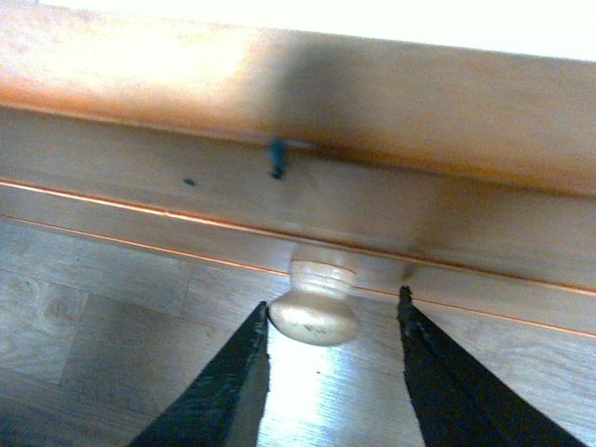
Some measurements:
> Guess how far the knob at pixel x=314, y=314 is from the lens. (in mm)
90
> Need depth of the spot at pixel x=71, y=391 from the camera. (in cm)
47.1
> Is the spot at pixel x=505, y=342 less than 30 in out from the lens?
yep
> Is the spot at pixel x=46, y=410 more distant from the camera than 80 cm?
nope
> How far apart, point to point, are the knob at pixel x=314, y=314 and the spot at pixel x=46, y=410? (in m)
0.543
